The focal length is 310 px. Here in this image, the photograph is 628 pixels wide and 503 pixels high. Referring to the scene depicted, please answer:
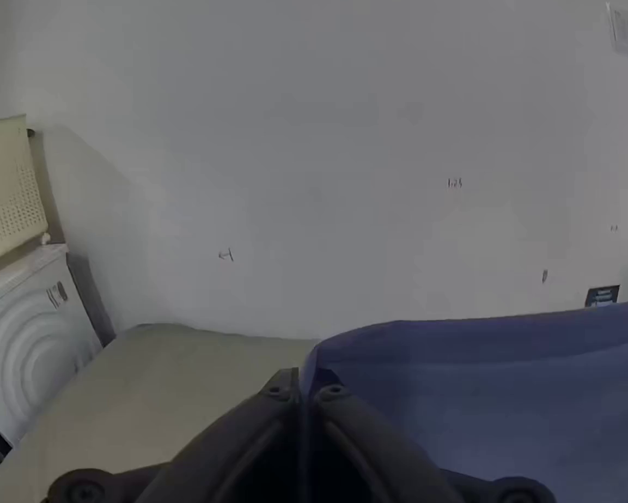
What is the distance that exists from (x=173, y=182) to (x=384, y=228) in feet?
2.023

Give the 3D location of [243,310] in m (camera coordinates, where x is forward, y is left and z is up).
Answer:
(0.965, 0.225, -0.190)

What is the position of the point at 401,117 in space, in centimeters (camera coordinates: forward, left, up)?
(68.8, -21.3, 32.3)

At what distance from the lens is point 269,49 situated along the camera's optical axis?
0.660 meters

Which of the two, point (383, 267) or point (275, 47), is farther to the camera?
point (383, 267)

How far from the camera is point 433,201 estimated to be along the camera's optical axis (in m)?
0.755

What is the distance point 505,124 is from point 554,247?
1.303 feet

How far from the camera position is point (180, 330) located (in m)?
0.980

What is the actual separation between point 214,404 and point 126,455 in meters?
0.261

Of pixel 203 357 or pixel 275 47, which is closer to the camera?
pixel 275 47

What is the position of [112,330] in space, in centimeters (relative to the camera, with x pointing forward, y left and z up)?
(113.5, 87.4, -35.1)

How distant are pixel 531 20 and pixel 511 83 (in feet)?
0.668

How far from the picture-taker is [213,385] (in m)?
0.755

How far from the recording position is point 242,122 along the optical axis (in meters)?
0.743

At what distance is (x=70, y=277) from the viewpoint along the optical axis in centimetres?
87.8

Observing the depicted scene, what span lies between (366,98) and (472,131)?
0.908 feet

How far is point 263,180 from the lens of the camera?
2.615 feet

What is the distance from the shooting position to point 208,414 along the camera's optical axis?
0.655m

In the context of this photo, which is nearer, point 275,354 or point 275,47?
point 275,47

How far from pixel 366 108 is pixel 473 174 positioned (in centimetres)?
31.9

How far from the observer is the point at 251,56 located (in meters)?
0.671
